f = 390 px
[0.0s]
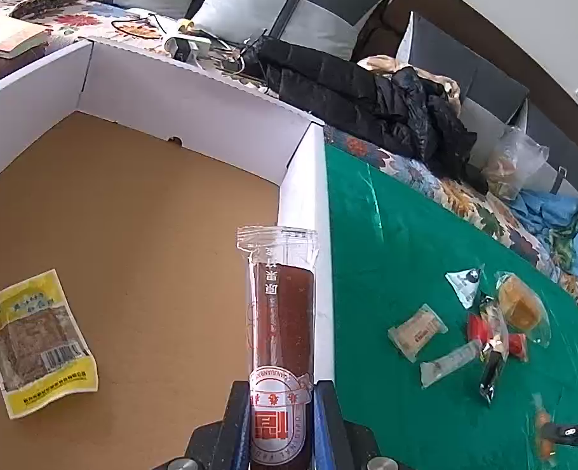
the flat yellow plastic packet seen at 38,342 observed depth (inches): 8.8
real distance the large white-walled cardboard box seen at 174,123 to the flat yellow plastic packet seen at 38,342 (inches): 12.7
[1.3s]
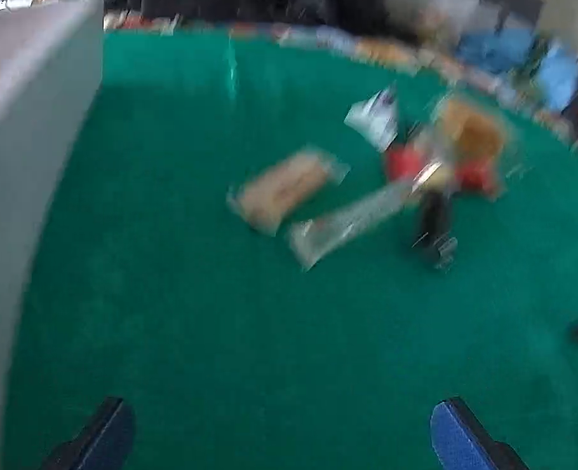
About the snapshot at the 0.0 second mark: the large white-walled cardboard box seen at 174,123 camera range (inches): 18.3
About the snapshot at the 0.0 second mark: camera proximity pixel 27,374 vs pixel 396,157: pixel 27,374
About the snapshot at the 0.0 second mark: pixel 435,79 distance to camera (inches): 48.9
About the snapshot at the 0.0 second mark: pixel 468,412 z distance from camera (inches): 14.6
